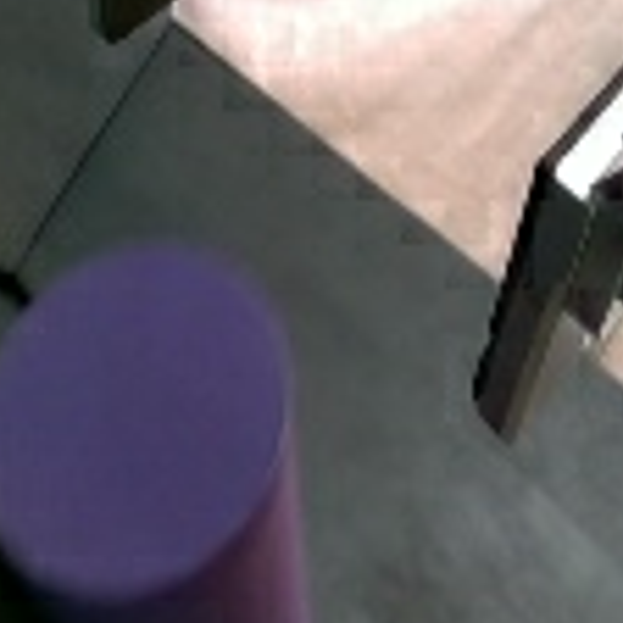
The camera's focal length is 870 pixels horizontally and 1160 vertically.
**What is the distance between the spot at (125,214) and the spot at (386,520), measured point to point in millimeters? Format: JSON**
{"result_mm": 205}

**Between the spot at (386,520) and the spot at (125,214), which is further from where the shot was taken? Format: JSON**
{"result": "spot at (125,214)"}

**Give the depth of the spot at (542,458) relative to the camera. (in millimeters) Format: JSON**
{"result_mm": 410}

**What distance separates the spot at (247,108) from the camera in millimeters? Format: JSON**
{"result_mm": 558}

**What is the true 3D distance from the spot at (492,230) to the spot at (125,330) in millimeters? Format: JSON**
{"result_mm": 465}

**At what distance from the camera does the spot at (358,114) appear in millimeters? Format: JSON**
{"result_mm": 619}

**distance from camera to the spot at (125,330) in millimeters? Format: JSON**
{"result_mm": 141}

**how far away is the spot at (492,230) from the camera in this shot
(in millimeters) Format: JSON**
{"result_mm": 579}

